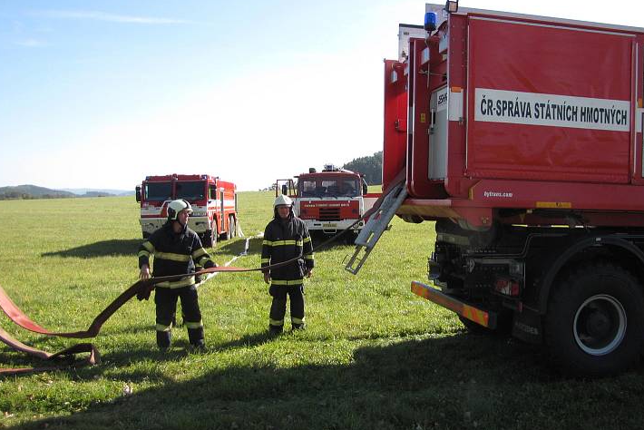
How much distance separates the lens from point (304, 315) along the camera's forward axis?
297 inches

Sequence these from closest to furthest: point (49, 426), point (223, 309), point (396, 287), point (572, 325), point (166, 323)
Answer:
point (49, 426)
point (572, 325)
point (166, 323)
point (223, 309)
point (396, 287)

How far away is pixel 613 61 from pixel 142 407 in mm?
5471

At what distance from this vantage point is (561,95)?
5.19 m

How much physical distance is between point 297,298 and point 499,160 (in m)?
3.33

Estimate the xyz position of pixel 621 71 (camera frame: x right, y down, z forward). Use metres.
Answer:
(2.91, -1.40, 5.30)

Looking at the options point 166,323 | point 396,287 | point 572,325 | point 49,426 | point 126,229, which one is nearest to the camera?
point 49,426

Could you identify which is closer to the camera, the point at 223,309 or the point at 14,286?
the point at 223,309

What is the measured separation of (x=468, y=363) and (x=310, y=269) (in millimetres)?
2433

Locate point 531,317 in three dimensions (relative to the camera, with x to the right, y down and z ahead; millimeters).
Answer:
(1960, 962, 5057)

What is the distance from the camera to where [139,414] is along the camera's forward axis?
14.8 feet

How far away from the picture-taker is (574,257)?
5.19 meters

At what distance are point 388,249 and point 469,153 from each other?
11.6m

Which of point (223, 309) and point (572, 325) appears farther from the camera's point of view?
point (223, 309)

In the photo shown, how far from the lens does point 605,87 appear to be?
17.3 ft

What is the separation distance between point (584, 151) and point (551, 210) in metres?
0.65

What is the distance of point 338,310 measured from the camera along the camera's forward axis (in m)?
8.37

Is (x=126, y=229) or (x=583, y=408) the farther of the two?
(x=126, y=229)

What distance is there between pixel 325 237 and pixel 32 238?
14.9m

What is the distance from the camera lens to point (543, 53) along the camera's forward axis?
16.9ft

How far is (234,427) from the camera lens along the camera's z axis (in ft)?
13.7

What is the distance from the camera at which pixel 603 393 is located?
486cm

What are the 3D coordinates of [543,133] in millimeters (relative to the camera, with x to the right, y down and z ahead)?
(2105, -770, 5159)
